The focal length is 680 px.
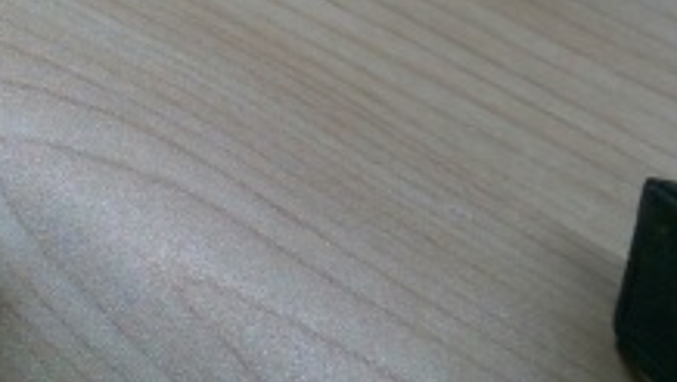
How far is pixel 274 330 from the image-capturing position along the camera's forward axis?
3.74 inches

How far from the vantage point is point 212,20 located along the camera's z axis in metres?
0.116

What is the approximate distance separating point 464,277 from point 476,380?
14mm

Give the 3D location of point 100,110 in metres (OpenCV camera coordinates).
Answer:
(-0.039, -0.013, 0.105)

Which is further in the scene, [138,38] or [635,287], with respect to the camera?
[138,38]

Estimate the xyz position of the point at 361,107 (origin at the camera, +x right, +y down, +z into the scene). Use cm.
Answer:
(0.3, -1.4, 11.2)

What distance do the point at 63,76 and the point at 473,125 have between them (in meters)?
0.068

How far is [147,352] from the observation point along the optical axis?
0.299 ft

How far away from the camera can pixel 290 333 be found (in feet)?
0.313

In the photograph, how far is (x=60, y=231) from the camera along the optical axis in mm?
96

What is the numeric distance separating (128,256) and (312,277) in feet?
0.088

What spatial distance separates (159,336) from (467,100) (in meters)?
0.062

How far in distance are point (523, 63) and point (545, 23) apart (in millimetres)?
10

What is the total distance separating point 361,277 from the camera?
0.100 metres

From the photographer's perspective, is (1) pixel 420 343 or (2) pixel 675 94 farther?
(2) pixel 675 94

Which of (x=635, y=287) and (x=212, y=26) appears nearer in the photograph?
(x=635, y=287)

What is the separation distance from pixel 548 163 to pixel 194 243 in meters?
0.057

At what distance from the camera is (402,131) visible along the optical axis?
0.111 meters

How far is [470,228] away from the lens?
4.17 inches

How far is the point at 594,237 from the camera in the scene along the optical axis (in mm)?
108

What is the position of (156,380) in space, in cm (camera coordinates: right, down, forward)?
(-2.5, 2.6, 9.0)
